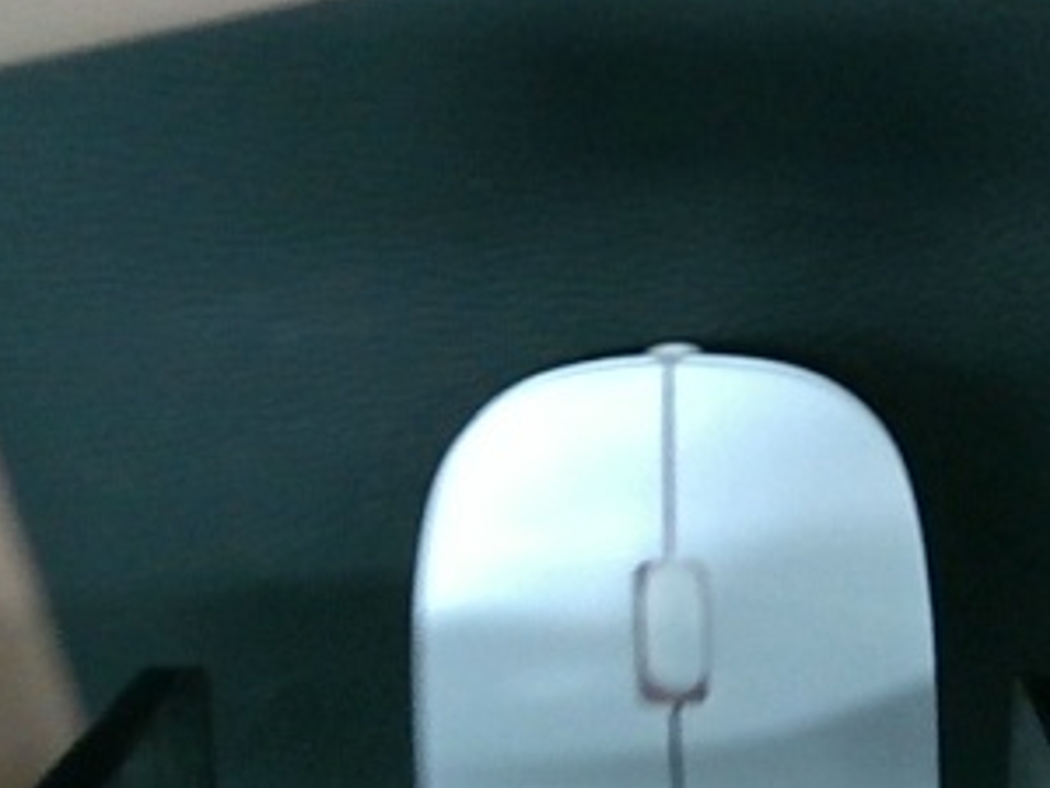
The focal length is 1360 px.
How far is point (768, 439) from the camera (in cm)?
15.5
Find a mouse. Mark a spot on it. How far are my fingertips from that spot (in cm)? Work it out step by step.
Where the fingertips would meet: at (615, 707), depth ≈ 16.4 cm
Mouse: at (670, 607), depth ≈ 15.2 cm
Forward = object depth - fingertip depth = 15.2 - 16.4 = -1.2 cm
Right of the fingertips ≈ 0.7 cm
Down from the fingertips ≈ -1.6 cm
Distance = √(forward² + right² + down²) = √((-1.2)² + 0.7² + (-1.6)²) = 2.1 cm
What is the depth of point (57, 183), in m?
0.16
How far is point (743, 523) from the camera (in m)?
0.15
